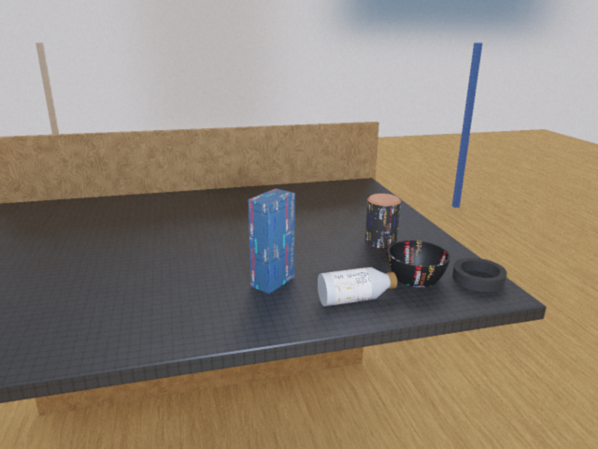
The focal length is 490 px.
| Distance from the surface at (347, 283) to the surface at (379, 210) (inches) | 10.6 in |
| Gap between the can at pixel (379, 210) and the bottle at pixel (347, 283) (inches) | 7.3 in |
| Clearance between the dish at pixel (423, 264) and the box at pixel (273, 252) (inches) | 7.3 in |
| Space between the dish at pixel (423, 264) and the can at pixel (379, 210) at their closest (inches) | 2.9 in |
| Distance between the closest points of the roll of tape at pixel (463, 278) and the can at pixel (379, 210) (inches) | 6.1 in |
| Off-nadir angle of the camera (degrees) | 68° |
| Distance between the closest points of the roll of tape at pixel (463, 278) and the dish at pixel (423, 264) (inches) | 0.7 in |
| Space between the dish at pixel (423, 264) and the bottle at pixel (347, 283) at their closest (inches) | 1.0 in |
